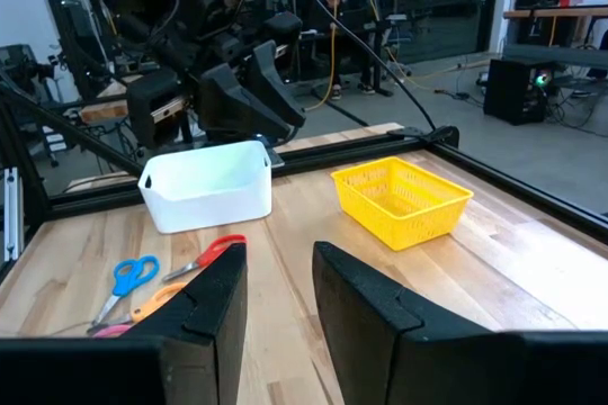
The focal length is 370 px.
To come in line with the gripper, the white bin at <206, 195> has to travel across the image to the right.
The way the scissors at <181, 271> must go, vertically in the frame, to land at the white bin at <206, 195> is up.
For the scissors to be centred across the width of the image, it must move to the right.
